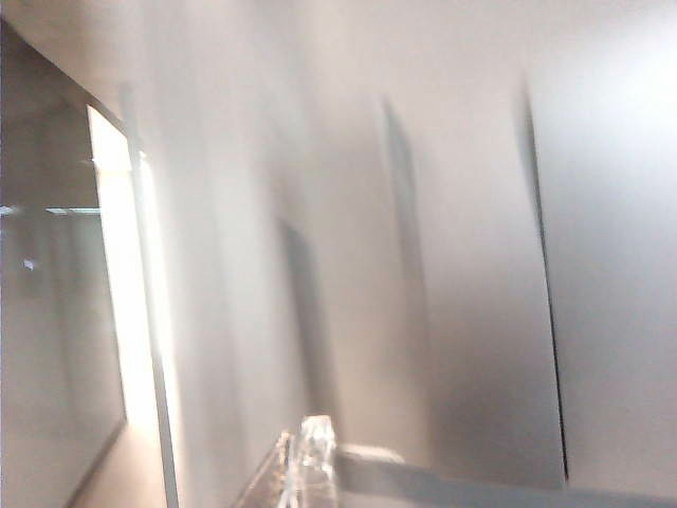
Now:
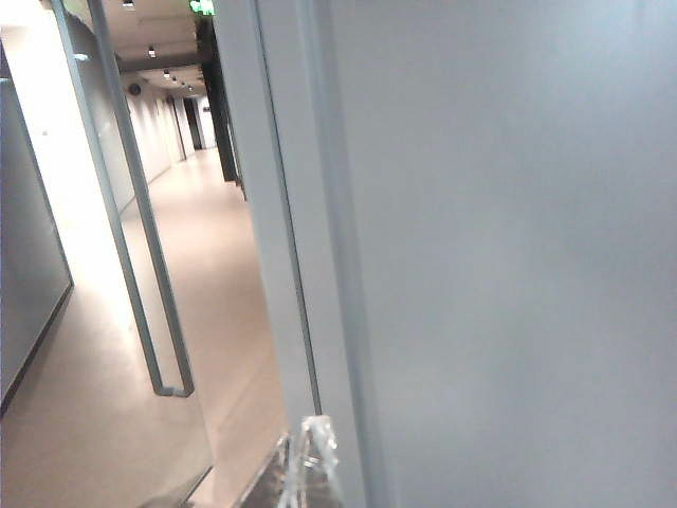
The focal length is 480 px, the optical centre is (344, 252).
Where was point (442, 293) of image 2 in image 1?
out of view
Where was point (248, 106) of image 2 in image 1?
out of view
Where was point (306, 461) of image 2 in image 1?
on the gripper
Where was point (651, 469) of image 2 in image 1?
out of view
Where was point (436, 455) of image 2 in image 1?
out of view
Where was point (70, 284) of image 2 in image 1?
[120, 422]
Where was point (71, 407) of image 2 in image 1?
out of view
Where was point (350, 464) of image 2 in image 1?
out of view
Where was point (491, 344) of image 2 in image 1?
out of view
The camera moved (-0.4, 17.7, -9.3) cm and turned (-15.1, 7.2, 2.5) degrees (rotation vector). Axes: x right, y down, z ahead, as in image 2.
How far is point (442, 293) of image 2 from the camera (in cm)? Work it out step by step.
In image 1: out of view, so can't triangulate
Depth by eye ≈ 28.0 cm
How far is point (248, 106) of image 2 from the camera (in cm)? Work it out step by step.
In image 1: out of view, so can't triangulate
Depth by eye ≈ 27.0 cm
